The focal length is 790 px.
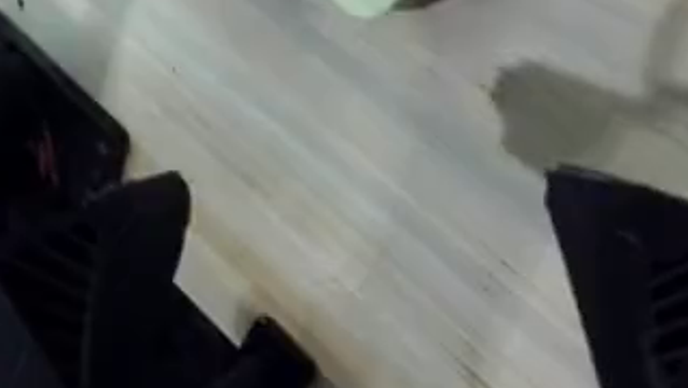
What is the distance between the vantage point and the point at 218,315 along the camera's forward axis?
1.591 feet

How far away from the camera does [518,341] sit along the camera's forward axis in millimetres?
355

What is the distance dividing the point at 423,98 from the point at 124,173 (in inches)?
9.21

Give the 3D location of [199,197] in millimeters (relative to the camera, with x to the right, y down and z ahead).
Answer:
(-83, 1, 458)

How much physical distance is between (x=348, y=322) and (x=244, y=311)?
79mm

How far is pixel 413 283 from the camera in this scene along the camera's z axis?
38.2 centimetres

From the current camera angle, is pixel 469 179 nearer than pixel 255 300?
Yes

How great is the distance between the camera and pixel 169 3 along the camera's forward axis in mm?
418

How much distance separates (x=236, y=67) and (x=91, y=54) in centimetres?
12.2

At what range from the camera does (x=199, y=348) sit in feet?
1.60

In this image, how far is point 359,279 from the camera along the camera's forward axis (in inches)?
15.84

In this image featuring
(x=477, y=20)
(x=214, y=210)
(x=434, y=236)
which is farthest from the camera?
(x=214, y=210)

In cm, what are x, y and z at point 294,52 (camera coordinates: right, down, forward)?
(-2.4, -6.8, 37.7)

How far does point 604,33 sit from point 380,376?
21.8 cm

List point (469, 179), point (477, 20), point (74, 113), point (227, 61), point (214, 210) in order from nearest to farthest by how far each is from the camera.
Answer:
point (477, 20)
point (469, 179)
point (227, 61)
point (214, 210)
point (74, 113)

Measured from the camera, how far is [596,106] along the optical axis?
294mm

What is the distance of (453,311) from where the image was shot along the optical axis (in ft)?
1.22

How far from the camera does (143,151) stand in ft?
1.56

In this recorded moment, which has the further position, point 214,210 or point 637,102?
point 214,210

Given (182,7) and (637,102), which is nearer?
(637,102)

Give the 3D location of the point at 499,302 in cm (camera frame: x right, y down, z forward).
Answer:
(6.9, 4.8, 35.4)

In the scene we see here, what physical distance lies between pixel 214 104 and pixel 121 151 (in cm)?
9.0
